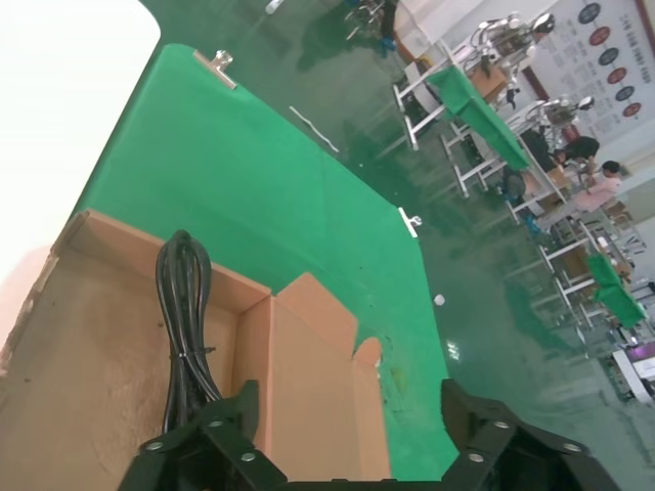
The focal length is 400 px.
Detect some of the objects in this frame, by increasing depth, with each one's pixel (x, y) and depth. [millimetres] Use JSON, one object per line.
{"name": "brown cardboard box", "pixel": [84, 387], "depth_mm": 278}
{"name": "coiled black cable", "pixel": [182, 265], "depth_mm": 305}
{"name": "green tablecloth", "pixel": [266, 204], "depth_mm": 532}
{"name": "metal binder clip", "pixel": [222, 58], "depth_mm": 613}
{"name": "green tablecloth", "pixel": [460, 96], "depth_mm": 3284}
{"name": "brown cardboard box", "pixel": [489, 87], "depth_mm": 3993}
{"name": "green tablecloth", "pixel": [611, 293], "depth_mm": 4013}
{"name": "white board", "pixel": [601, 49], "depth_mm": 4547}
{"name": "brown cardboard box", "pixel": [556, 175], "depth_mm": 4560}
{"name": "brown cardboard box", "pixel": [550, 203], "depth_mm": 4808}

